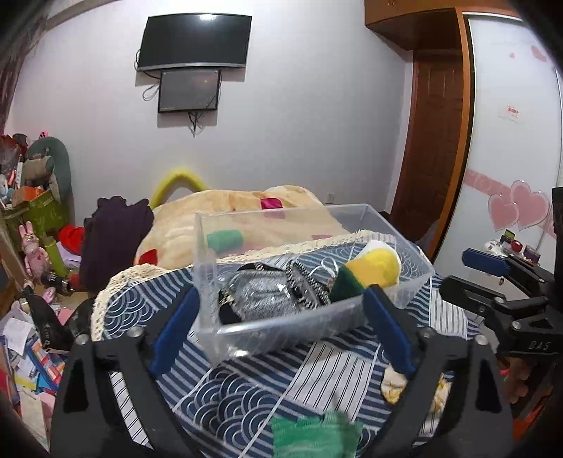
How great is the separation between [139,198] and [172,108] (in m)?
0.68

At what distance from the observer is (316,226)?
321 mm

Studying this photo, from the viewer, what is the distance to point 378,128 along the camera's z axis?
1.84m

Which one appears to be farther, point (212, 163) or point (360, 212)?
point (212, 163)

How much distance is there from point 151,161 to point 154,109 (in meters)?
0.36

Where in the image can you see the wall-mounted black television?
[194, 41]

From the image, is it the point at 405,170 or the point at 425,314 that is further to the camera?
the point at 405,170

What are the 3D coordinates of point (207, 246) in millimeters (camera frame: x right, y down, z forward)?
(-100, 24, 279)

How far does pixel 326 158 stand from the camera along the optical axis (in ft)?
5.82

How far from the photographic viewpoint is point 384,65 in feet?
4.99

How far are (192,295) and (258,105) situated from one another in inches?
61.29

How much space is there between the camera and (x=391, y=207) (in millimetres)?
2303

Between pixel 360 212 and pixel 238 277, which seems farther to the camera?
pixel 360 212

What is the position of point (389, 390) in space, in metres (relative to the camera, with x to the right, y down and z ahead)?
(0.108, 0.162, 0.151)

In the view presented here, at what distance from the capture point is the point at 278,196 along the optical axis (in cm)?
86.5

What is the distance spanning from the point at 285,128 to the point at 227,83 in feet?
1.81

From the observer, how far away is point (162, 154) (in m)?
1.25

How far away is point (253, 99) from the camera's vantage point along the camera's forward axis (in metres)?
1.32
